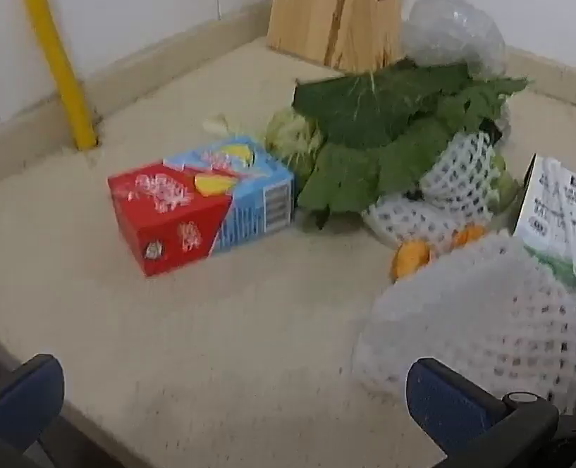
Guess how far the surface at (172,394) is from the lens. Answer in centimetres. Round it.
26
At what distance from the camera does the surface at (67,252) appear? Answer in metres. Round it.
0.34
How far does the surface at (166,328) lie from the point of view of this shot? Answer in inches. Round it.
12
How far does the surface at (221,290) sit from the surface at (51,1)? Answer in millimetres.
308
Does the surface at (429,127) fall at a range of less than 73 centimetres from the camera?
yes
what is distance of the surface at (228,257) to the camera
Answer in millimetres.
341
